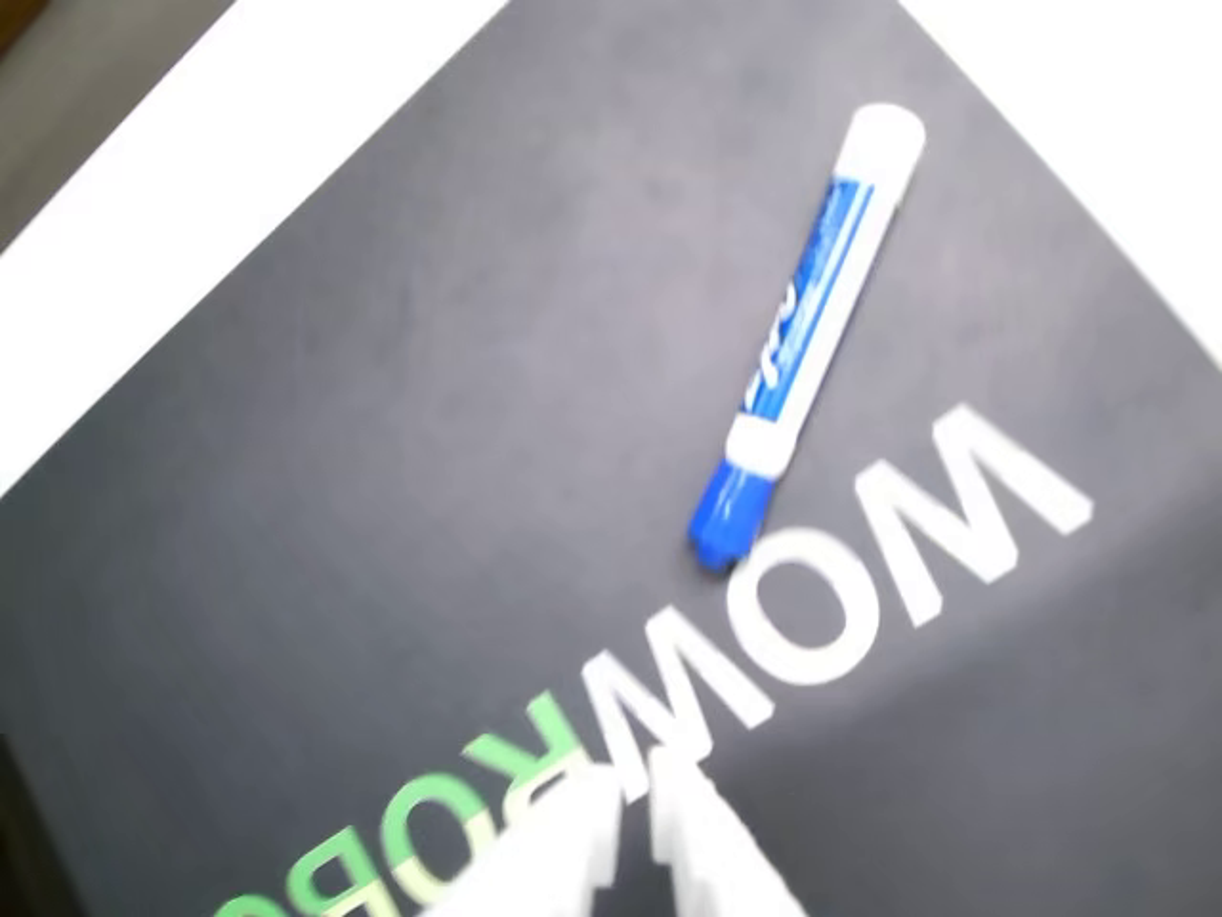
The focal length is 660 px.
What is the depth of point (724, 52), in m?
0.185
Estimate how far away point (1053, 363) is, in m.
0.166
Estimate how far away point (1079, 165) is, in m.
0.165
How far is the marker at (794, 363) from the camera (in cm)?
16.4
